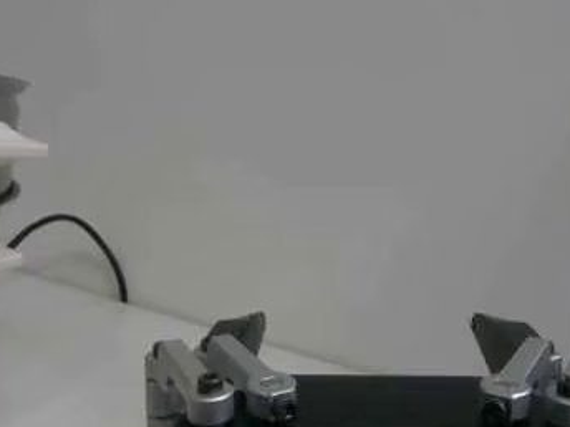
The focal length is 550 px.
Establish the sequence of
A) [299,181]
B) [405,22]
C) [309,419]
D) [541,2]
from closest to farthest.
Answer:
[309,419], [541,2], [405,22], [299,181]

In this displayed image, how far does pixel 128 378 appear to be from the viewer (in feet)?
1.505

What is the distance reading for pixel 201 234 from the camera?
59.8 cm

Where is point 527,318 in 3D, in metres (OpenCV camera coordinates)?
(0.226, 0.098, 0.493)

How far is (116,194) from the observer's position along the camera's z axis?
0.628 metres

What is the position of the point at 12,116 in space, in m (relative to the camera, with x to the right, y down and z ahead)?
(-0.157, -0.057, 0.335)

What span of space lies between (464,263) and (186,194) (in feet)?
0.973

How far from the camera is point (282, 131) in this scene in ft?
1.820

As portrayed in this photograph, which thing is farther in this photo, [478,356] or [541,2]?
[478,356]

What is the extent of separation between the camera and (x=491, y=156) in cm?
48.8

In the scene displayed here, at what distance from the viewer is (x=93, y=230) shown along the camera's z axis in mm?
619

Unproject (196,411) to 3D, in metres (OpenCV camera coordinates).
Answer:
(-0.022, 0.050, 0.142)

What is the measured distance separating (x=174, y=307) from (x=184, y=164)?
0.154 meters

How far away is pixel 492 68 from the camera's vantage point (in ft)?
1.570

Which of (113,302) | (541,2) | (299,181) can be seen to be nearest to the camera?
(541,2)

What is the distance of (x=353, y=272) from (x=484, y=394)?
39.8 cm

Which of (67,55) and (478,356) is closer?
(478,356)

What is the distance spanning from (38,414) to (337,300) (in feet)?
0.905

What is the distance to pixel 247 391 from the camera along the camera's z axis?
0.150 meters

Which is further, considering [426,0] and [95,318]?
[95,318]

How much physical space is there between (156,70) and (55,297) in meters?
0.263

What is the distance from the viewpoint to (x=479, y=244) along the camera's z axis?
19.69 inches

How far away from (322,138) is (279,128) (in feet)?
0.151
